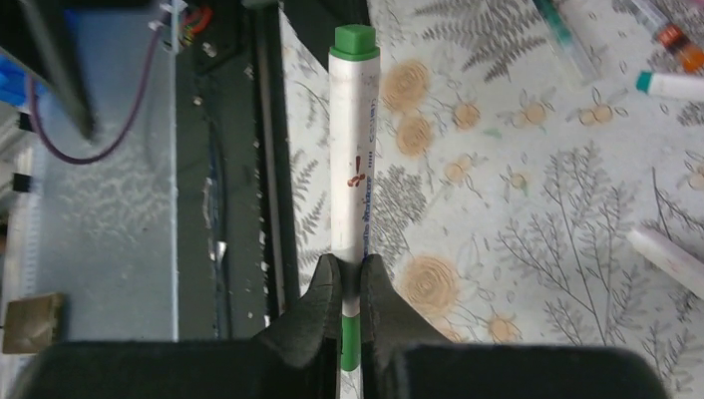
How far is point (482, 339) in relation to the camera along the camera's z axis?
0.843 feet

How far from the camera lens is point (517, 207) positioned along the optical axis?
0.259 m

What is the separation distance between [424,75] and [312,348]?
0.275 m

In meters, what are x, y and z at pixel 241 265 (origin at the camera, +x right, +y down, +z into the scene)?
(-0.098, 0.059, 0.383)

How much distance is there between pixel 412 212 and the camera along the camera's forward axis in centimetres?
29.8

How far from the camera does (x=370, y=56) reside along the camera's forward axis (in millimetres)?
107

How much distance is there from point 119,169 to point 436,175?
42.4cm

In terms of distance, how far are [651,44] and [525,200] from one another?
0.107 meters

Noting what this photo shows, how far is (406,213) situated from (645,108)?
0.152 m

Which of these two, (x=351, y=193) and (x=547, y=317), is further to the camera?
(x=547, y=317)

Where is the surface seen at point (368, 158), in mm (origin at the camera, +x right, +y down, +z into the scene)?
(5, -12, 121)

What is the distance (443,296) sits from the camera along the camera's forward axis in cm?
27.5

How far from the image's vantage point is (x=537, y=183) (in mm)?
255

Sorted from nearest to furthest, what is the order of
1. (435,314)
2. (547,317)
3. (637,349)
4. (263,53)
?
(637,349) → (547,317) → (435,314) → (263,53)

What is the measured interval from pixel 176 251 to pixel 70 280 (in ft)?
0.754

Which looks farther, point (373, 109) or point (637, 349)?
point (637, 349)

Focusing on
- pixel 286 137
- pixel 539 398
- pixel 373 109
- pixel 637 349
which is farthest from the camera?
pixel 286 137

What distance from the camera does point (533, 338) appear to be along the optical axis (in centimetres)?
24.1

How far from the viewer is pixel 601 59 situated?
248 millimetres

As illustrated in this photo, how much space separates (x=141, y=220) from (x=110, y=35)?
0.309 m

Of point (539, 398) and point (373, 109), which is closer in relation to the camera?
point (539, 398)

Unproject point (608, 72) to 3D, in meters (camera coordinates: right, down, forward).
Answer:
(0.146, -0.072, 0.244)

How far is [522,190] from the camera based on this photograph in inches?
10.22
